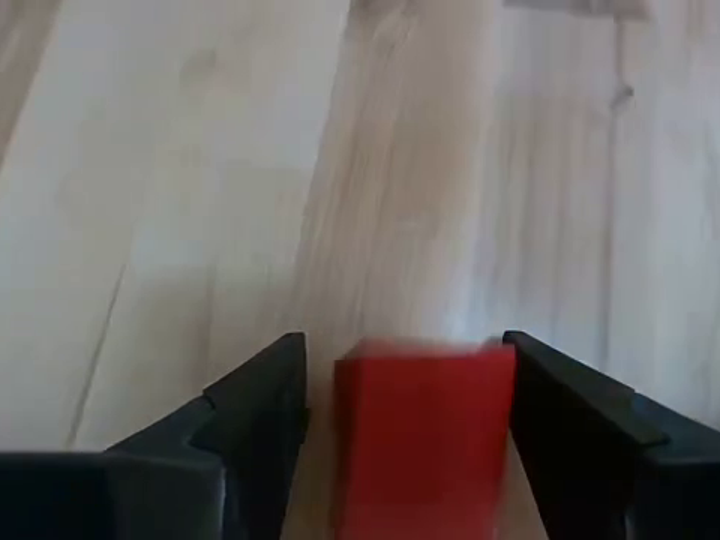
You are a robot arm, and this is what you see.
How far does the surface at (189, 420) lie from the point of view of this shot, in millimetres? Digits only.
68
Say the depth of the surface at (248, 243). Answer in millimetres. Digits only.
123
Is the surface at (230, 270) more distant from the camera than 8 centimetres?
yes
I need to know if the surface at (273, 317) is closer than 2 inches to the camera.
no
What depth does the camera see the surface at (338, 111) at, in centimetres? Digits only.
13.2
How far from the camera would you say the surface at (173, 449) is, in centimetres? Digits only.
6.0
